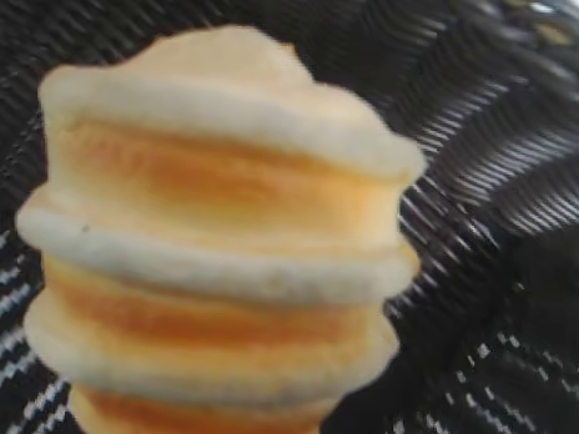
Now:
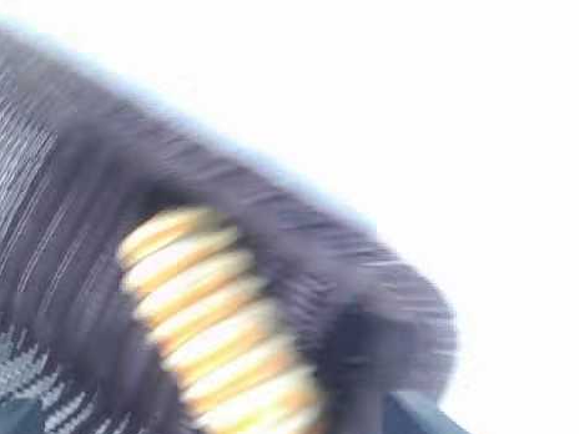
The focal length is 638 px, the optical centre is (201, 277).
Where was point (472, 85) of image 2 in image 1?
out of view
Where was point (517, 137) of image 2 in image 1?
out of view
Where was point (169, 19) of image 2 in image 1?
out of view
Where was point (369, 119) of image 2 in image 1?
out of view
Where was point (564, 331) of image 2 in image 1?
out of view
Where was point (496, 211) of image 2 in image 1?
out of view
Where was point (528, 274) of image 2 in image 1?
out of view
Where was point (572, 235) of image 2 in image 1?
out of view
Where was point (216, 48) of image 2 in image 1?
out of view
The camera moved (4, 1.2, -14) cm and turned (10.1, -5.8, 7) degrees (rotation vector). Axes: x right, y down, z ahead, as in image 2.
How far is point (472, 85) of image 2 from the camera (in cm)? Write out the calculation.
Match in image 1: out of view, so can't triangulate
Depth: about 32.8 cm
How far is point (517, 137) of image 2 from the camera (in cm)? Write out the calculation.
Match in image 1: out of view, so can't triangulate
Depth: about 32.1 cm
